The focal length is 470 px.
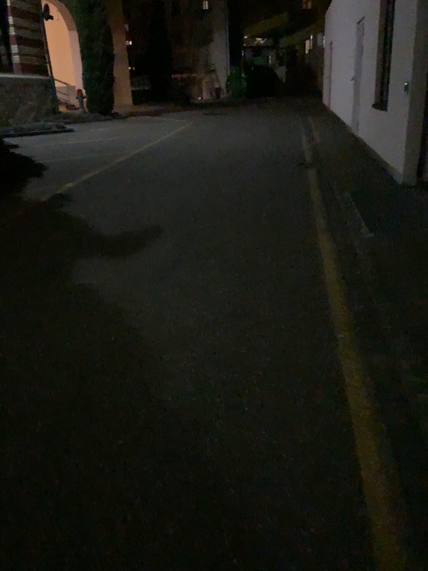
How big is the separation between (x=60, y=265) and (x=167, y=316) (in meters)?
1.30

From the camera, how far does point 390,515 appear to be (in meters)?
1.56

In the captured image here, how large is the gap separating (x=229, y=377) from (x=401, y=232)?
2.38m

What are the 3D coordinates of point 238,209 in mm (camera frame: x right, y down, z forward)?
(262, -714, 4875)

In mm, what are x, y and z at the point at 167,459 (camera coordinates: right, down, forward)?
(-176, 691, 1823)

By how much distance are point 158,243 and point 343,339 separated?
2005mm

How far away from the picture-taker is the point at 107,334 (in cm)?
270

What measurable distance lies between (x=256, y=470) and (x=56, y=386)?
106 centimetres

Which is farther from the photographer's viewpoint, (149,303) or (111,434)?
(149,303)

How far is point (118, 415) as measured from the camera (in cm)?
206

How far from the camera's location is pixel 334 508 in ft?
5.21

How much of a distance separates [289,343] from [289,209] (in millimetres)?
2502

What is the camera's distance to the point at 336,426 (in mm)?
1959

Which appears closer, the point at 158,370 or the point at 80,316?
the point at 158,370

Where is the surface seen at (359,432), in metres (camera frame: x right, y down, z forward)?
(0.59, 0.62, 1.91)

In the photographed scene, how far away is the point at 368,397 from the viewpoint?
2121mm

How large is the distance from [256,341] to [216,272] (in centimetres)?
99

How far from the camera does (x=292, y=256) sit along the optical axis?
3.72m

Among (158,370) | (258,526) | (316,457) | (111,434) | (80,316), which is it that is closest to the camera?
(258,526)

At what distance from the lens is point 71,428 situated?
199 centimetres

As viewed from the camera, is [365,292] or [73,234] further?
[73,234]

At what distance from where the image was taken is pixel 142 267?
3.60 metres

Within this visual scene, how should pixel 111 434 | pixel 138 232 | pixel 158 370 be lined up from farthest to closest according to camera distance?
pixel 138 232
pixel 158 370
pixel 111 434
